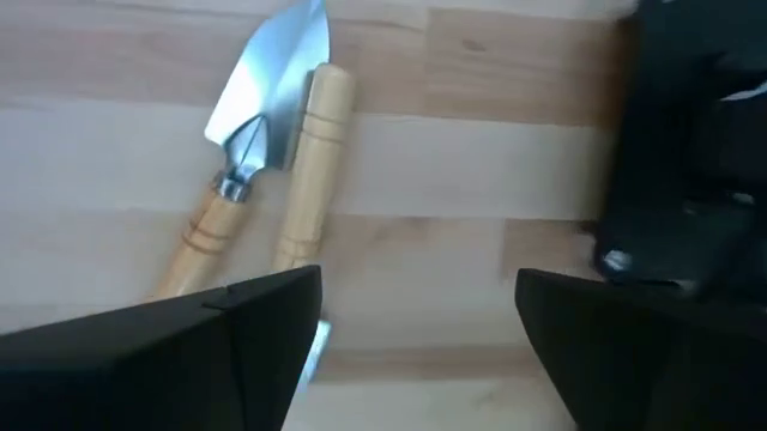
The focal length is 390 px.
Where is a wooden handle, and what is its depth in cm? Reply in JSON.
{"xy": [331, 95], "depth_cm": 15.0}
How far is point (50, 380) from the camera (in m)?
0.04
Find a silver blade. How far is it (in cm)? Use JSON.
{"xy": [285, 52], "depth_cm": 14.7}
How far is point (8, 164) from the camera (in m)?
0.15
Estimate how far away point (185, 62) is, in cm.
14.7
